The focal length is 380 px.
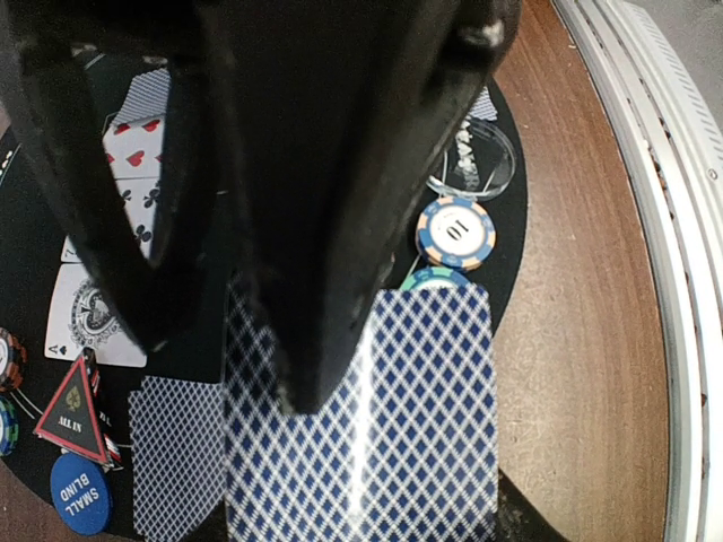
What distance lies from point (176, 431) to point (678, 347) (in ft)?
0.925

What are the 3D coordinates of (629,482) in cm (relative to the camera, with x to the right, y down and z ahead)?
(13.8, 10.7, 15.2)

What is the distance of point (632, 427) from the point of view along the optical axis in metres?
0.162

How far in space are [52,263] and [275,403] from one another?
235 millimetres

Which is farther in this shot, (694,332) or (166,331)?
(694,332)

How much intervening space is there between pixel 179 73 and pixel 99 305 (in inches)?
6.77

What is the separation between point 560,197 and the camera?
20.9 cm

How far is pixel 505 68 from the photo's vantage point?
0.249 meters

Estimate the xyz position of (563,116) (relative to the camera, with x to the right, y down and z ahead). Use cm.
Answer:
(13.8, -11.9, 23.3)

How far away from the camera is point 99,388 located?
0.167 metres

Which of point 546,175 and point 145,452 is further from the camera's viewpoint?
point 546,175

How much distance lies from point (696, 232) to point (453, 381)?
0.255m

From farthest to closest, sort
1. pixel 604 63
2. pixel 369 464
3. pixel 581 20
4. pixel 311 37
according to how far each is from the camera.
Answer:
pixel 581 20
pixel 604 63
pixel 369 464
pixel 311 37

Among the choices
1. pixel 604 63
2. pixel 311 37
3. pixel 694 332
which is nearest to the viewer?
pixel 311 37

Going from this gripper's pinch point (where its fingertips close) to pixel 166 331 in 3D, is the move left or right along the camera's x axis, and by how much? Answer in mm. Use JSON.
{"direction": "left", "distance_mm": 45}

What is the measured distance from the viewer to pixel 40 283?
190 mm

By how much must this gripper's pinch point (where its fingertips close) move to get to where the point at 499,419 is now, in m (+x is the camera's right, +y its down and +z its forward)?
(0.060, 0.013, 0.074)

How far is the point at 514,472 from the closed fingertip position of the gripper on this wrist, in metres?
0.101

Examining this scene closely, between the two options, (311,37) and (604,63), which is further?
(604,63)

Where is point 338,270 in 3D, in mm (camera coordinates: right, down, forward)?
(-3, -1, 37)

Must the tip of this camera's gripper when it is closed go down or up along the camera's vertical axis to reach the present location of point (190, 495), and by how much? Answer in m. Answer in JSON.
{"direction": "down", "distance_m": 0.050}

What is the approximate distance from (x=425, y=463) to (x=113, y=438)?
0.179 m

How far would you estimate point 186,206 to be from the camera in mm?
73

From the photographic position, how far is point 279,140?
0.028 meters

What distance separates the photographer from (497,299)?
18.5 cm

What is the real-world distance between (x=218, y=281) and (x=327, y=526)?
0.497ft

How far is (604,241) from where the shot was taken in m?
0.199
